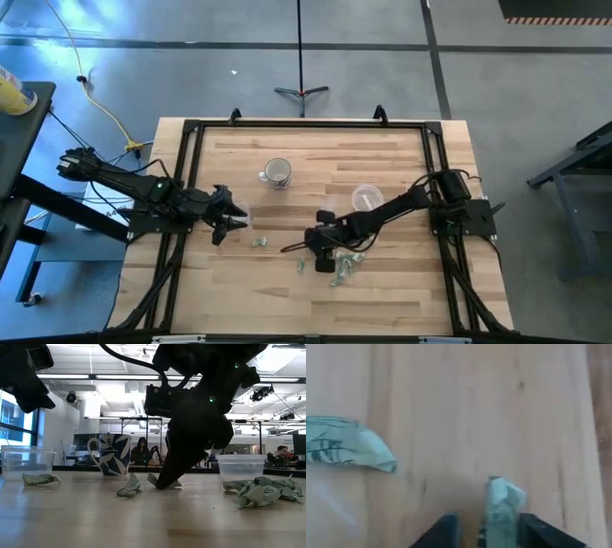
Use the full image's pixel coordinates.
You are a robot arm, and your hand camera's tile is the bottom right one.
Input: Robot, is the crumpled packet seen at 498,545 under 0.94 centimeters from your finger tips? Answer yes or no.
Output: no
